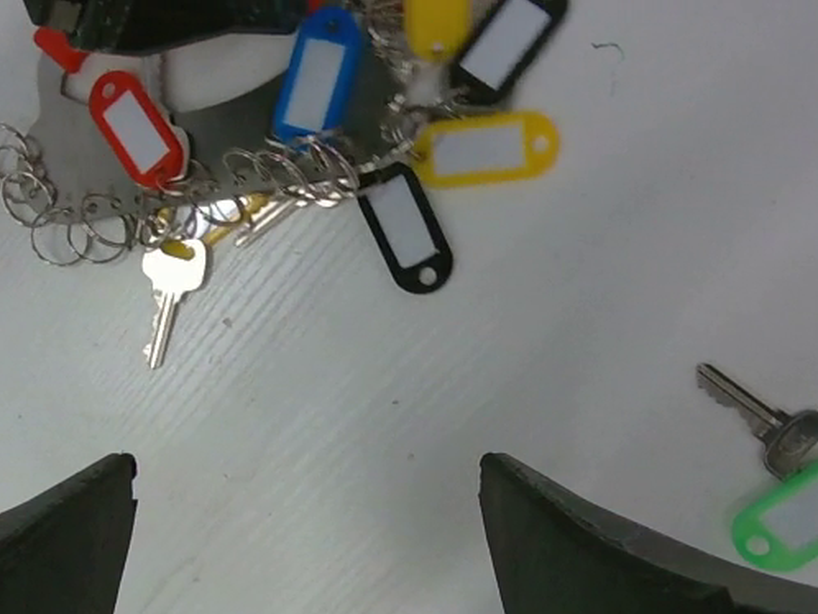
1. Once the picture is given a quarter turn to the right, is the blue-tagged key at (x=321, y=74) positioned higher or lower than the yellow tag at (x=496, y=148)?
Higher
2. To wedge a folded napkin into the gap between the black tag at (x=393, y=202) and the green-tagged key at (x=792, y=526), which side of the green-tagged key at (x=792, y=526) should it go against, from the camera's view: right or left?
Left
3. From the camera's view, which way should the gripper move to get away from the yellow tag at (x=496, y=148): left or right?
Left
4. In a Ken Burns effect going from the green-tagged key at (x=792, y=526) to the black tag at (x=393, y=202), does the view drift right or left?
Left
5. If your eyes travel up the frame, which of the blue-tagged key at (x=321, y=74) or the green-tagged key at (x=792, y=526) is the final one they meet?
The blue-tagged key
